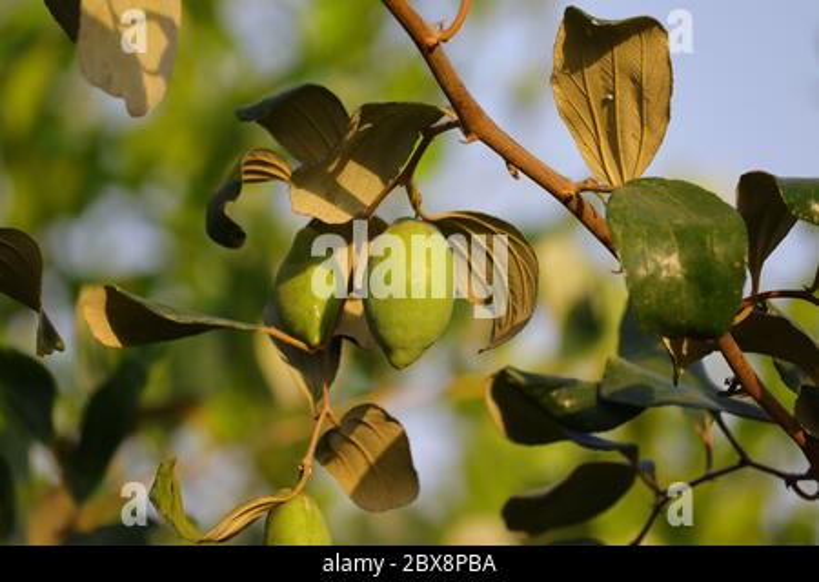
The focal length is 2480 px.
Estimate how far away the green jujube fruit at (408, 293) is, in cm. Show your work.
Opposite edges: (405, 218), (405, 368)
Actual size ~ 3.4 cm
Size in the image = 368 - 218 = 150 px
Depth = focal length * actual size / size in the image = 2480 * 3.4 / 150 = 56.2 cm
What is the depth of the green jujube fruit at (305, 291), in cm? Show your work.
Opposite edges: (320, 222), (301, 341)
Actual size ~ 2.8 cm
Size in the image = sqrt((320 - 301)**2 + (341 - 222)**2) = 121 px
Depth = focal length * actual size / size in the image = 2480 * 2.8 / 121 = 57.4 cm
